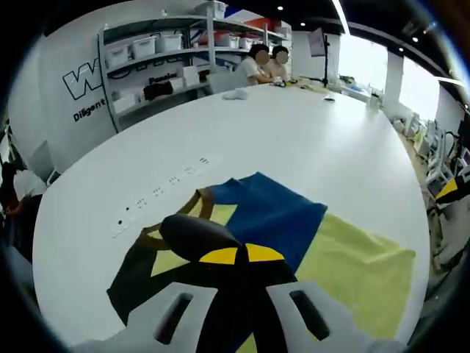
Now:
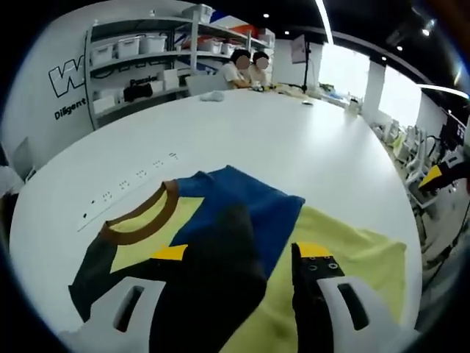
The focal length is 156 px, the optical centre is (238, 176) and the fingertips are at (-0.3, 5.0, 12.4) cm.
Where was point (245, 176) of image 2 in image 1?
[274, 183]
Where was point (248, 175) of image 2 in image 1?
[277, 182]
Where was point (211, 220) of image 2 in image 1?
[244, 227]
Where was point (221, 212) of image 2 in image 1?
[253, 219]
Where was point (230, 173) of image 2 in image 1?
[260, 180]
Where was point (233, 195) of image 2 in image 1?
[263, 203]
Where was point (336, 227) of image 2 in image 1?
[354, 234]
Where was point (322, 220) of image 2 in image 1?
[341, 226]
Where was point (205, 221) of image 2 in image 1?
[239, 228]
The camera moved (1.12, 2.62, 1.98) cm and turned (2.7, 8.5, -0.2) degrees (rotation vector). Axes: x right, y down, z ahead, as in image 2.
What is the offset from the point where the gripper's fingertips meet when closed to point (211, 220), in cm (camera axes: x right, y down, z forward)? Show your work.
Match in image 1: (244, 227)
Lens distortion: small
With the camera's turn undone = (244, 227) rotated by (-2.7, -8.5, 0.2) degrees = (220, 236)
Shift in y = 236 − 220 = 16 px
Pixels from centre = 236 − 176 = 60 px
Depth = (focal length × move down − pixels from centre × move ahead) / shift = (156 × 2.62 − 60 × 1.98) / 16 = (408.72 − 118.8) / 16 = 289.92 / 16 = 18.1 cm
Right of the camera ≈ -3.3 cm
Down from the camera ≈ 5.3 cm
From the fingertips = (right, down, depth) − fingertips = (-3.3, 5.3, 18.1) − (-0.3, 5.0, 12.4) = (-3.0, 0.3, 5.7) cm
Between the fingers? no
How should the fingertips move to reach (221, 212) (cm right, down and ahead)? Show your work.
Match in image 1: (253, 219)
Lens distortion: small
With the camera's turn undone = (253, 219) rotated by (-2.7, -8.5, 0.2) degrees = (230, 227)
Shift in y = 227 − 212 = 15 px
Pixels from centre = 227 − 176 = 51 px
Depth = (focal length × move down − pixels from centre × move ahead) / shift = (156 × 2.62 − 51 × 1.98) / 15 = (408.72 − 100.98) / 15 = 307.74 / 15 = 20.5 cm
Right of the camera = (x − centre x) × depth / focal length = (221 − 238) × 20.5 / 156 = -2.2 cm
Down from the camera = (y − centre y) × depth / focal length = (212 − 176) × 20.5 / 156 = 4.7 cm
From the fingertips = (right, down, depth) − fingertips = (-2.2, 4.7, 20.5) − (-0.3, 5.0, 12.4) = (-1.9, -0.3, 8.1) cm
Between the fingers? no
